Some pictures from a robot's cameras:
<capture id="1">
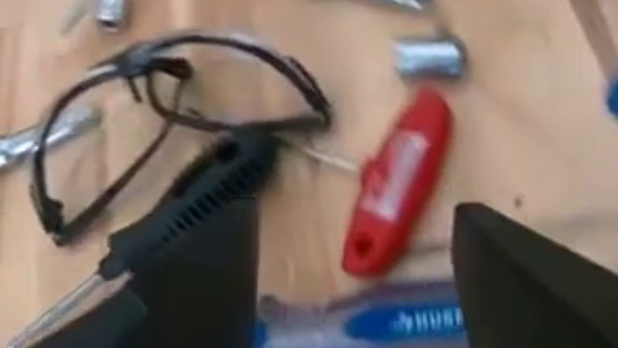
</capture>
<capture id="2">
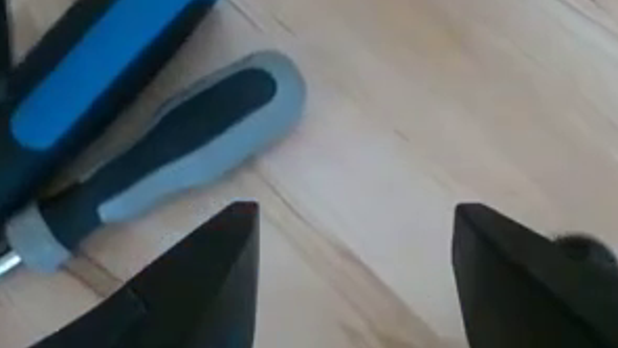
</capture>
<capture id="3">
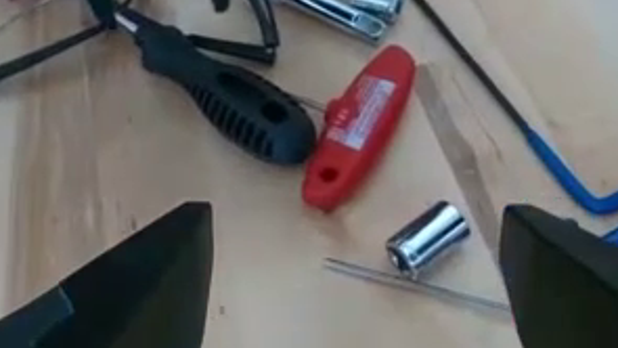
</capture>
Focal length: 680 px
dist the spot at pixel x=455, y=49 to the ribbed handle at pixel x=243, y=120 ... 10 centimeters.
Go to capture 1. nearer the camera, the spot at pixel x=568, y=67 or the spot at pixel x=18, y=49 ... The spot at pixel x=568, y=67.
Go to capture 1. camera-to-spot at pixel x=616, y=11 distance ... 26 centimeters.
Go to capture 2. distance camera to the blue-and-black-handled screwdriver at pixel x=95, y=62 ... 20 centimeters.
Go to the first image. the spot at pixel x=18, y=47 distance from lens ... 38 centimeters.
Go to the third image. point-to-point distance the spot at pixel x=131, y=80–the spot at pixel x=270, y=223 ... 9 centimeters.
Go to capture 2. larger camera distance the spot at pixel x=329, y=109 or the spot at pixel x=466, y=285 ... The spot at pixel x=329, y=109.
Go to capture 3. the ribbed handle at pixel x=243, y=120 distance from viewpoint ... 26 centimeters.
